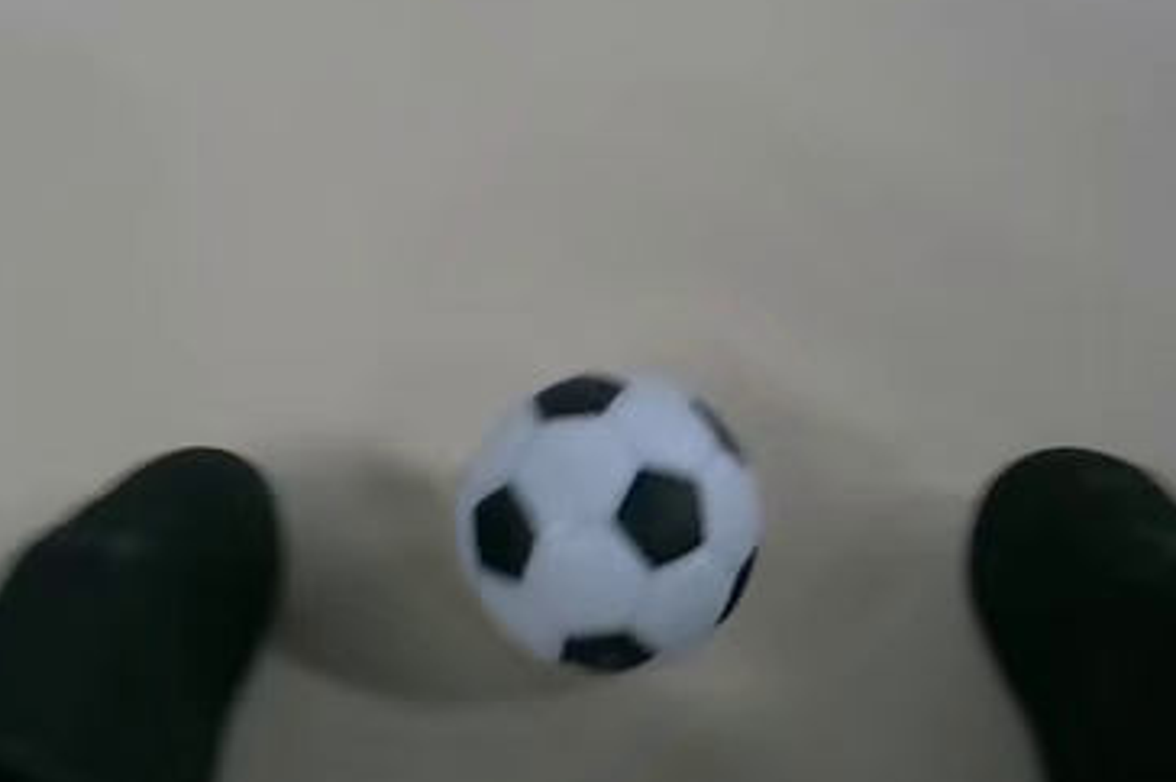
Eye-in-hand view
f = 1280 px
What's the actual width across the soccer ball? Tell me briefly. Around 21 millimeters, I'd say.
Work out how far the soccer ball is from the camera's viewpoint. Tell me briefly. Its depth is about 87 millimeters.
